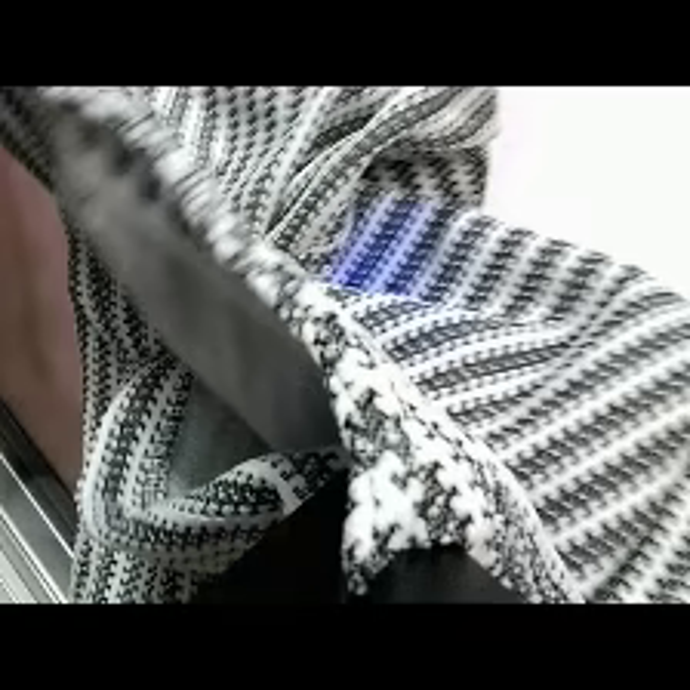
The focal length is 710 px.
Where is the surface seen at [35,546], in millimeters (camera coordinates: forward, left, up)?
(461, 173, -106)

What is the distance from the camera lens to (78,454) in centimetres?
46.3

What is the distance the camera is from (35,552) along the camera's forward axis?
461 millimetres

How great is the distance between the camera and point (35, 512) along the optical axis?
0.465 metres

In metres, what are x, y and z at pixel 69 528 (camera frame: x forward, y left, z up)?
(0.455, 0.149, -0.093)

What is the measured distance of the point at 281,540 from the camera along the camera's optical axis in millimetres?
124

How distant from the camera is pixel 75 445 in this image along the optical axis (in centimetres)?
46.4

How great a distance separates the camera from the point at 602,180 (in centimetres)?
32.7

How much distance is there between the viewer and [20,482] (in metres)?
0.474

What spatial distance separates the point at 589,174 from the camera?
328 mm

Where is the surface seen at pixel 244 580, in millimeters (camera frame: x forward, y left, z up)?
(109, 9, -31)

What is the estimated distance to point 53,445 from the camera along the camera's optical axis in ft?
1.554
